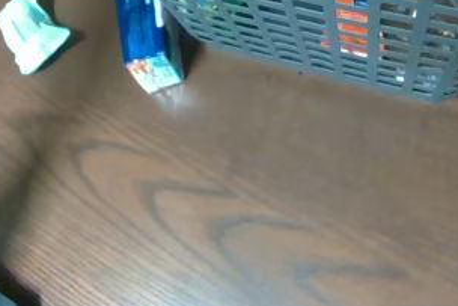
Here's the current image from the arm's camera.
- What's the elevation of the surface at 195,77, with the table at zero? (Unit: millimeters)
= 0
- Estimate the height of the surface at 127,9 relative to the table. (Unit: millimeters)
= 74
